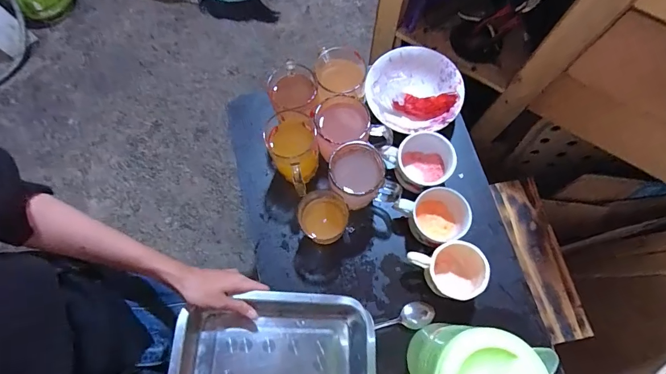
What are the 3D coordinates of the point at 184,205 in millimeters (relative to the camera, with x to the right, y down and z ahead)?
(-539, 67, 1335)

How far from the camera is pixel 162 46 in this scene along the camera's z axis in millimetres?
1492

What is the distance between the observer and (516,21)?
65.9 centimetres

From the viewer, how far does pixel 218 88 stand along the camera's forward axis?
4.709ft

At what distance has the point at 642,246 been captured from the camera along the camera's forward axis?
0.85 m

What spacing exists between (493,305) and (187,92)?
134.2 cm

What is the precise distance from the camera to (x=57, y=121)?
1.39 meters

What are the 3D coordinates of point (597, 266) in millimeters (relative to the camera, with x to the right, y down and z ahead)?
(690, 208, 961)

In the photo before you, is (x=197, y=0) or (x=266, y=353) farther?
(x=197, y=0)

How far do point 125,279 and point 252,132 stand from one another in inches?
11.53

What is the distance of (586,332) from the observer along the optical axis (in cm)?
63.7

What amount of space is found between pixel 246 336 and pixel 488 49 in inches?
26.10

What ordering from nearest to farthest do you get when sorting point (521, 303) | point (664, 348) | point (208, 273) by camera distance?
1. point (208, 273)
2. point (521, 303)
3. point (664, 348)

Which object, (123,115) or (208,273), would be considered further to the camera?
(123,115)

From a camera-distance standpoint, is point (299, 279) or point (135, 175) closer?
point (299, 279)

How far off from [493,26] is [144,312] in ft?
2.41

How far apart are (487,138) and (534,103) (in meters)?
0.14

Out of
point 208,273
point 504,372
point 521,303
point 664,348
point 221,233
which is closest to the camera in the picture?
point 504,372

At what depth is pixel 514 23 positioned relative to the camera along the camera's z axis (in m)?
0.66

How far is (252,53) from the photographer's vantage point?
154.4 centimetres

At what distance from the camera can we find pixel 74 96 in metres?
1.40

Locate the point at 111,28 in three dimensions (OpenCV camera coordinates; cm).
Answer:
(-89.9, -64.4, 149.9)

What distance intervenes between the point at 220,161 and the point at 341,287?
93.2 centimetres
